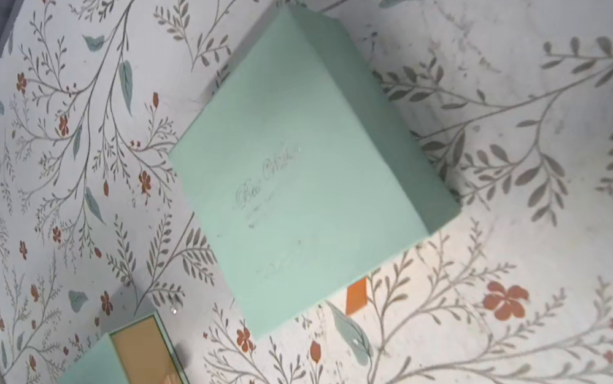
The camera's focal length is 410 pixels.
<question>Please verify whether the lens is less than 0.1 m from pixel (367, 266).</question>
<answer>No</answer>
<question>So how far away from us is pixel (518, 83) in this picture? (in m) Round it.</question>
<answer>0.14 m</answer>
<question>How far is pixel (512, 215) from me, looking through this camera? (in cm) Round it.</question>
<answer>15 cm</answer>
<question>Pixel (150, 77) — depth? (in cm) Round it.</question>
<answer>25 cm</answer>
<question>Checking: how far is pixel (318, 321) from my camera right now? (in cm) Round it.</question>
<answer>20 cm</answer>
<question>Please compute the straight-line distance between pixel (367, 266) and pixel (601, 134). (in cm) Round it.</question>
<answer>8 cm</answer>
